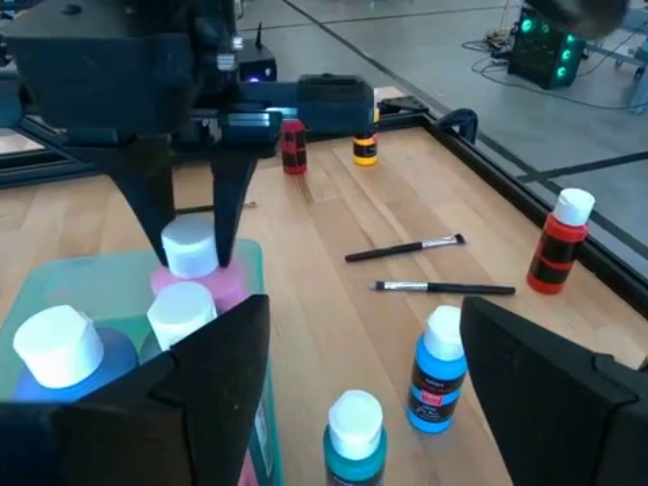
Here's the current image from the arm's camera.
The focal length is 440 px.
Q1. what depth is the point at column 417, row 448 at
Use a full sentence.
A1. Along the camera's viewing axis, the point at column 417, row 448 is 0.299 metres out.

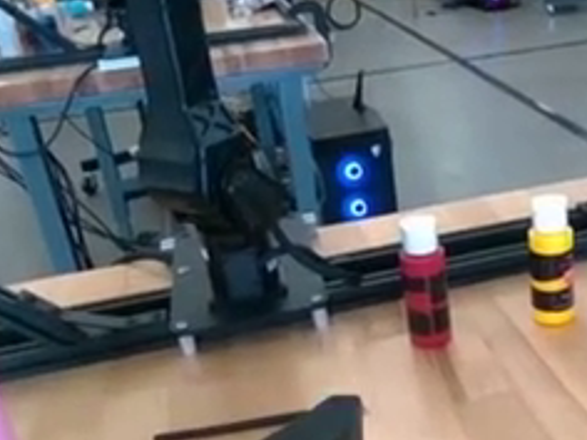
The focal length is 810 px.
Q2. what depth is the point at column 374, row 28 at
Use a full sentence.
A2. Along the camera's viewing axis, the point at column 374, row 28 is 6.299 metres out.

